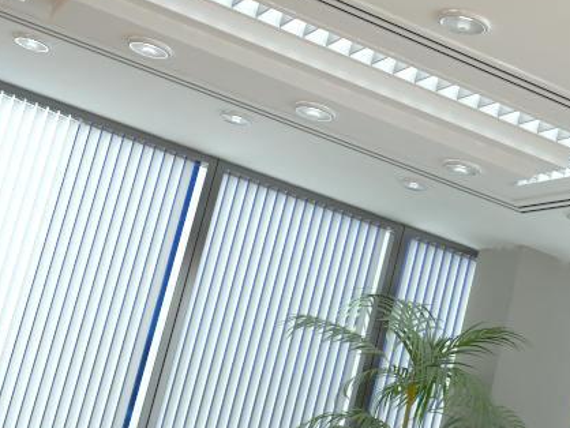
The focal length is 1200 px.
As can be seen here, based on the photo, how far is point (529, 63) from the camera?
5471 millimetres

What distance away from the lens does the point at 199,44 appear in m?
5.87

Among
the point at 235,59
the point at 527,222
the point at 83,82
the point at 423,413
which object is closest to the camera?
the point at 235,59

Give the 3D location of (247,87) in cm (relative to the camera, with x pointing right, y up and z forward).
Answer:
(-20, 66, 630)

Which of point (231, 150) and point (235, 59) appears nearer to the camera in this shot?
point (235, 59)

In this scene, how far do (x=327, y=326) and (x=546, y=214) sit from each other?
2014mm

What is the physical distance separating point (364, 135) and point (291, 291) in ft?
8.87

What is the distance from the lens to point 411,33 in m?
5.46

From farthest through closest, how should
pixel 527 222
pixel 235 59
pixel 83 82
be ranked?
pixel 527 222, pixel 83 82, pixel 235 59

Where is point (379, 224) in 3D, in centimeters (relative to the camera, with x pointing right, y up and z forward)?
(74, -8, 931)

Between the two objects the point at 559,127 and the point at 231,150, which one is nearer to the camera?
the point at 559,127

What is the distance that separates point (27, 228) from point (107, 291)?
71 centimetres

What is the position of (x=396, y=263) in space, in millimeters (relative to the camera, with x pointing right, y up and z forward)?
(866, -389, 9343)

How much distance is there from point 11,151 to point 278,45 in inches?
120

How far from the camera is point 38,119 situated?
27.5ft

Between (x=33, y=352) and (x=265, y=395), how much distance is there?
177 cm

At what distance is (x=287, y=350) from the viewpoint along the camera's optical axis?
29.6ft

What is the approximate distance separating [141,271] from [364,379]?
1919 millimetres

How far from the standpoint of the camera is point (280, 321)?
9.01 metres

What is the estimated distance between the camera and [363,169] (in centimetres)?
808

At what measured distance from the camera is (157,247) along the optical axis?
8675 mm

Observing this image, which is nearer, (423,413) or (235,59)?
(235,59)

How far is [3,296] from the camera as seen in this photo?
8.24 m
